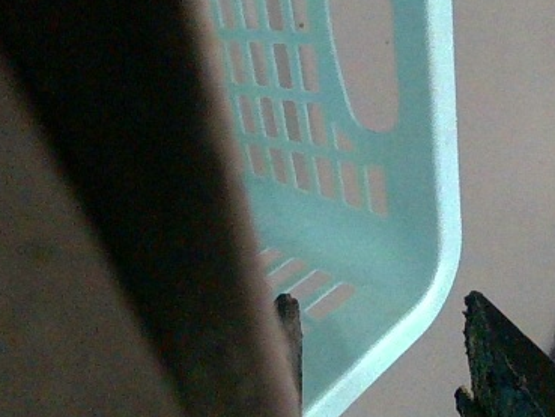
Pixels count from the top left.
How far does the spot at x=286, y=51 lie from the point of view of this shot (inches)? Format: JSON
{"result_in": 10.7}
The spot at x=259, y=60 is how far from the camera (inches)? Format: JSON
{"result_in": 11.1}
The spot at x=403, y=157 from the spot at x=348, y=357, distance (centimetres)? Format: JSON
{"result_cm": 9.3}
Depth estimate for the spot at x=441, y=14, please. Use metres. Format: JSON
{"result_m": 0.223}
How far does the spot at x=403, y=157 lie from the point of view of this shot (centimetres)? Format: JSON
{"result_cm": 26.1}
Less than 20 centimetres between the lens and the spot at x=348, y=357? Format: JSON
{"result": false}
